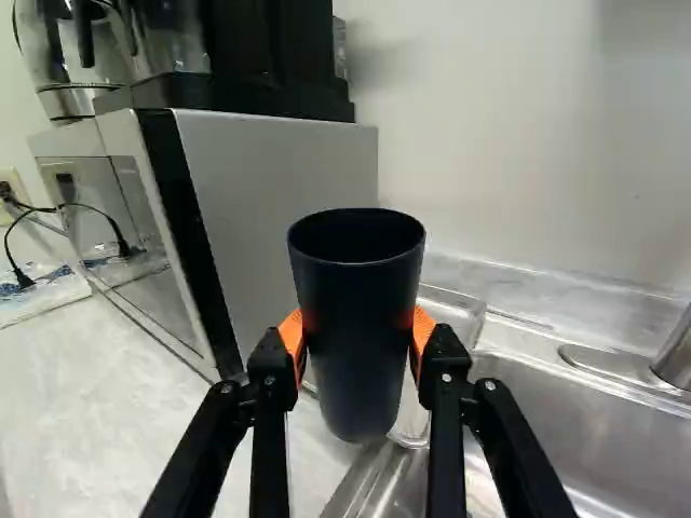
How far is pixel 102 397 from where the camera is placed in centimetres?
33.0

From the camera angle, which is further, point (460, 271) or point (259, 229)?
point (460, 271)

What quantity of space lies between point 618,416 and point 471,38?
582mm

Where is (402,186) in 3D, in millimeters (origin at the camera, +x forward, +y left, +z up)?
(532, -96, 171)

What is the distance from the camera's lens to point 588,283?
41.2 cm

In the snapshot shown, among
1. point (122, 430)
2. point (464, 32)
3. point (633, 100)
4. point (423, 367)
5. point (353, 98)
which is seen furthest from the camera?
point (353, 98)

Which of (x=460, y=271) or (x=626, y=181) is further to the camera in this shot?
(x=460, y=271)

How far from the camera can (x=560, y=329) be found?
17.39 inches

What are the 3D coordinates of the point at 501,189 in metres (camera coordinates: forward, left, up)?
(0.445, -0.252, 0.138)

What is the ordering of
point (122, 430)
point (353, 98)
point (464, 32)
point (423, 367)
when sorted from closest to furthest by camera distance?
1. point (423, 367)
2. point (122, 430)
3. point (464, 32)
4. point (353, 98)

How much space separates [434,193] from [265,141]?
339mm

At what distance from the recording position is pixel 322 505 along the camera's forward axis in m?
0.228

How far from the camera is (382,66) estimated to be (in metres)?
0.481

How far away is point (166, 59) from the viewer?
33.4 cm

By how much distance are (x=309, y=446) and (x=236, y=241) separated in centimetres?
23.4

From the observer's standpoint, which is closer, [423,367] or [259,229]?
[423,367]

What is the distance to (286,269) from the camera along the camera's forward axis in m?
0.350

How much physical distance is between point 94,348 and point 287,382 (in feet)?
1.615

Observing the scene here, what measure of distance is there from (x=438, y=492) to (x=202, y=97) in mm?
344

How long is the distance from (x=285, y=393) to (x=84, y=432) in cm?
34.9

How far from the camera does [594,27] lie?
323mm

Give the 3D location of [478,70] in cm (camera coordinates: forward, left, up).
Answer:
(40.8, -19.7, 31.7)

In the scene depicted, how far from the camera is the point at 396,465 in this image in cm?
25.8
